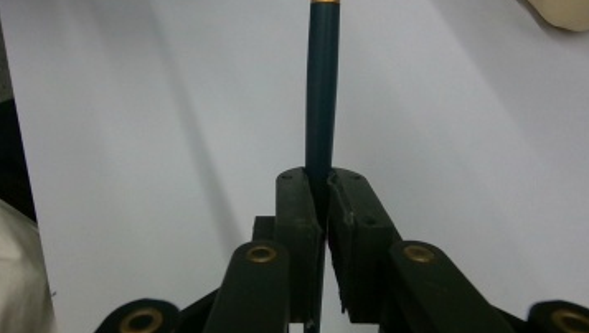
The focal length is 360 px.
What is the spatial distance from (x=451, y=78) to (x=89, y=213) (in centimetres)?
20.5

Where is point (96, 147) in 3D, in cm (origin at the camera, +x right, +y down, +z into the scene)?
(-10.4, -1.0, 18.6)

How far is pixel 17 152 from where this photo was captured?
282mm

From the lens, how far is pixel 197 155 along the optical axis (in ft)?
0.607

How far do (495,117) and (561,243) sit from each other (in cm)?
7.0

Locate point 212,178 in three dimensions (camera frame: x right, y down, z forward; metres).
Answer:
(-0.042, 0.006, 0.181)

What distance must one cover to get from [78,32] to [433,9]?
212mm

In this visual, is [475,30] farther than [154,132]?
Yes

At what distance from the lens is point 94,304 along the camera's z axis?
0.159 meters

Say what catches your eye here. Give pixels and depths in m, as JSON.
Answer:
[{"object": "dark teal pencil", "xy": [320, 103], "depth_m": 0.081}]

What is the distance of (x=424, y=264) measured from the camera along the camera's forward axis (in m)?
0.066

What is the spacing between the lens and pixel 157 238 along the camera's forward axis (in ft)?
0.559

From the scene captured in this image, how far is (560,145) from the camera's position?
190 millimetres

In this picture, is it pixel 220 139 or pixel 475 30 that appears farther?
pixel 475 30

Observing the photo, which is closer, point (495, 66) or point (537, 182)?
point (537, 182)

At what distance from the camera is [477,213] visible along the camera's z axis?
177 millimetres

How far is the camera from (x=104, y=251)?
0.550ft

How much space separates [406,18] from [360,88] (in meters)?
0.057
